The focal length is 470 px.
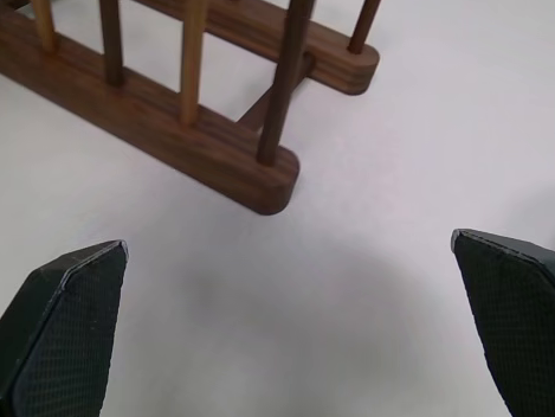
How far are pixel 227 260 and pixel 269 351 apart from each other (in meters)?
0.038

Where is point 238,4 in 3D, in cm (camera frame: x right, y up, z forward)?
(-2.2, 11.4, 26.4)

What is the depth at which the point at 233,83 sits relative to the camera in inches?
9.60

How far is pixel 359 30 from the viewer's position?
0.252m

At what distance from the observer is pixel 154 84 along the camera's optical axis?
0.669 feet

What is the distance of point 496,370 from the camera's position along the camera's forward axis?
0.089m

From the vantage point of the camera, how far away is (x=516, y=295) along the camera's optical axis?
0.082 m

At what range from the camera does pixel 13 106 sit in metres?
0.205

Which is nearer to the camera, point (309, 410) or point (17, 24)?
point (309, 410)

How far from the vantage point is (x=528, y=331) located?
0.258 ft

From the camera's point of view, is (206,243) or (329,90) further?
(329,90)

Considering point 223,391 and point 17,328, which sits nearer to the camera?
point 17,328

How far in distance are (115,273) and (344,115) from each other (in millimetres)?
175

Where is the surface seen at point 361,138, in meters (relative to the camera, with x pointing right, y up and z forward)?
(0.041, 0.034, 0.233)

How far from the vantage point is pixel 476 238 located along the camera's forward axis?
0.320 ft

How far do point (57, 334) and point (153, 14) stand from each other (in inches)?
9.82

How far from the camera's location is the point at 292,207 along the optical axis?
0.645 feet

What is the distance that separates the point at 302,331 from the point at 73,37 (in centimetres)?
19.9

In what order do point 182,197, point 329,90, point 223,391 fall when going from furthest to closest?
1. point 329,90
2. point 182,197
3. point 223,391

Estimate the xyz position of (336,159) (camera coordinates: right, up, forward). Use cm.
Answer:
(2.7, 2.3, 22.0)

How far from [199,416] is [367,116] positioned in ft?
0.556

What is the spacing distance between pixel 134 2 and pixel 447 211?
0.700 ft

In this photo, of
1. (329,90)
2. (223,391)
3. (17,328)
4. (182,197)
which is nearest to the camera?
(17,328)
